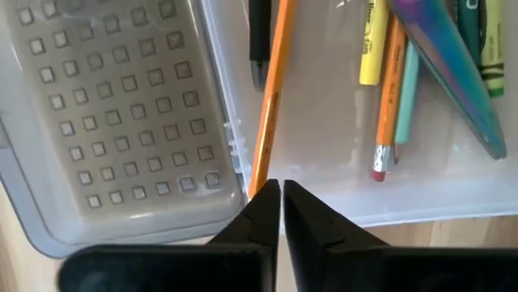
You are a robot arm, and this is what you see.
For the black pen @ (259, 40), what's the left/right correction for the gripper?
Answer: Left: 0.011 m.
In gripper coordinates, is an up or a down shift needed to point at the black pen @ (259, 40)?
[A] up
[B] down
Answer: [A] up
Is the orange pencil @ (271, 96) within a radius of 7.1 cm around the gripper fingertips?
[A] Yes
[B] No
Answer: [A] Yes
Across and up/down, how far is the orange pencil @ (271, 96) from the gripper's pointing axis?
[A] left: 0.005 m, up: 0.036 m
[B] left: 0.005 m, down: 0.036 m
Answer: [A] left: 0.005 m, up: 0.036 m
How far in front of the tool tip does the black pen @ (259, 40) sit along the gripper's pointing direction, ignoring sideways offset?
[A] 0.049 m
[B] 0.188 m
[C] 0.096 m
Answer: [A] 0.049 m
